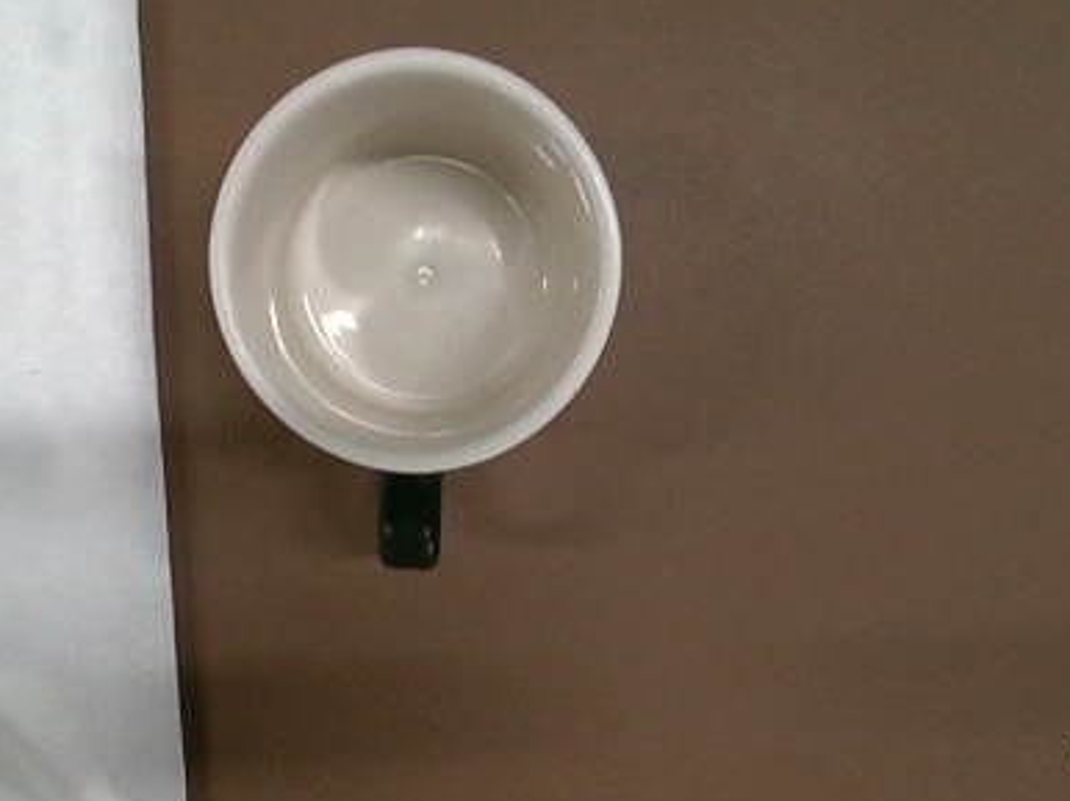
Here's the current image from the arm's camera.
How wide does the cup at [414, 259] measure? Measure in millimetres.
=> 95mm wide.
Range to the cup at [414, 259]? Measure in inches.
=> 13.0in from the camera.
